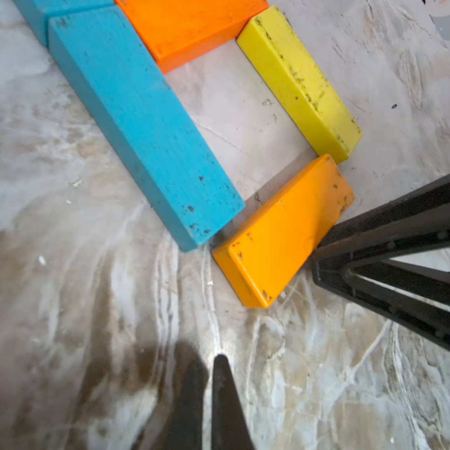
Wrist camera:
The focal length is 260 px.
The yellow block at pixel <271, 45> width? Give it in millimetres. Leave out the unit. 30
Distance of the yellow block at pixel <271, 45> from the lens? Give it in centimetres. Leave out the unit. 13.9
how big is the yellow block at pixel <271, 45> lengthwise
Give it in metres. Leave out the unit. 0.087
